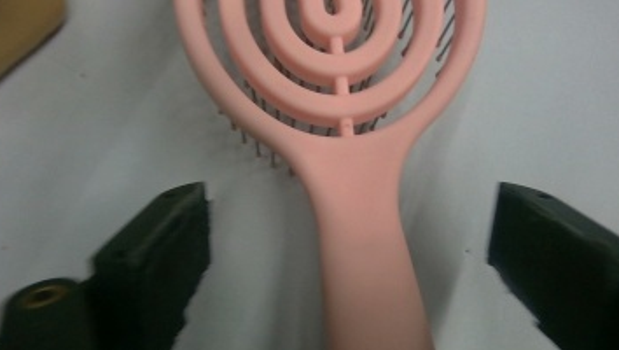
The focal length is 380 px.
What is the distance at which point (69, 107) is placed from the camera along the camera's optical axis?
0.110 m

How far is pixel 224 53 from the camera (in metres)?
0.121

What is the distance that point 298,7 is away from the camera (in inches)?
3.72

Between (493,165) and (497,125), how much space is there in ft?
0.048

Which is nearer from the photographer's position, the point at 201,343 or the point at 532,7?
the point at 201,343

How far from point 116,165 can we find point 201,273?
0.046 metres

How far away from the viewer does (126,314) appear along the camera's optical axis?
0.060 metres

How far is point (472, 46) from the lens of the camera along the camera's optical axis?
8.9cm

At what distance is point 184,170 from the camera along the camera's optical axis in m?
0.110

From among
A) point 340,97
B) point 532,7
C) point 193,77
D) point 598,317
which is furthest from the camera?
point 532,7

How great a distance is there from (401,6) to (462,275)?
7.8cm

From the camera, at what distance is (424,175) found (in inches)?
4.71

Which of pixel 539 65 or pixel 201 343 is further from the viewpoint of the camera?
pixel 539 65

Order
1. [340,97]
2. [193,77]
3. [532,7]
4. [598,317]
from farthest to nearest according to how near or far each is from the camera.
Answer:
[532,7] > [193,77] > [340,97] > [598,317]

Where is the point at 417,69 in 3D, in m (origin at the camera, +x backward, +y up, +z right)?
(-0.091, 0.025, 0.026)

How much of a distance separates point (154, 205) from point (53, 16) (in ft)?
0.232

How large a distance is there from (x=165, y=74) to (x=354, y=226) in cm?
7.5

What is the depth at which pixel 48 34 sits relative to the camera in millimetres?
110

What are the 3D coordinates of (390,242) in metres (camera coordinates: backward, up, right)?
(-0.086, -0.015, 0.019)

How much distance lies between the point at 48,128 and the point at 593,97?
0.593 ft

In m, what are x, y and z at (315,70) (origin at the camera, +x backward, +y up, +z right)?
(-0.090, 0.024, 0.002)

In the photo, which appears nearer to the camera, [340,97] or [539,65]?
[340,97]

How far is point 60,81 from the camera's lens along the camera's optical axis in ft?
0.368
